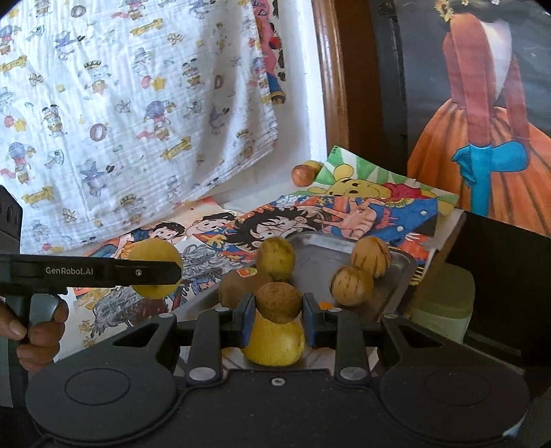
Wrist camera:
I'd like to know the distance between the brown fruit at (278, 302) and the metal tray at (395, 272).

0.237 meters

Estimate how far from the lens pixel (87, 385) is.

0.040 meters

Nearer to camera: the brown fruit at (278, 302), or the metal tray at (395, 272)?

the brown fruit

which one closer to camera, pixel (345, 55) or pixel (196, 53)?

pixel (196, 53)

Checking: how far is pixel (285, 109) from my camera right now?

0.673 meters

